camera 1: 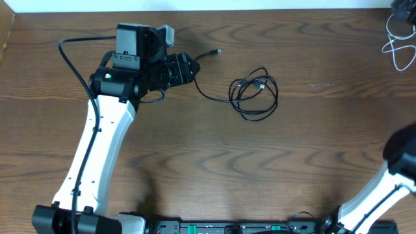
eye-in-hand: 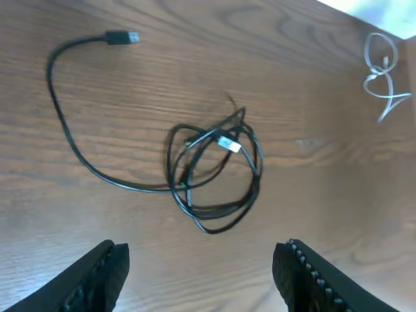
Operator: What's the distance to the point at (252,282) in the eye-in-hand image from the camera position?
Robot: 423 millimetres.
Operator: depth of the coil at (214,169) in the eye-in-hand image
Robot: 406 millimetres.
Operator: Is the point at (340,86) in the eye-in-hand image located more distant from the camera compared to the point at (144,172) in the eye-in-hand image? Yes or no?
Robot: Yes.
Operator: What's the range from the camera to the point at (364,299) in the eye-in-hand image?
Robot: 62 millimetres.
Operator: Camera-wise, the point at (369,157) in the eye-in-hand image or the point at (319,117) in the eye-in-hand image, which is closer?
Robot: The point at (319,117) in the eye-in-hand image.
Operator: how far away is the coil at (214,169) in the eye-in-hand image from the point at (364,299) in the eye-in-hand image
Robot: 345 millimetres.
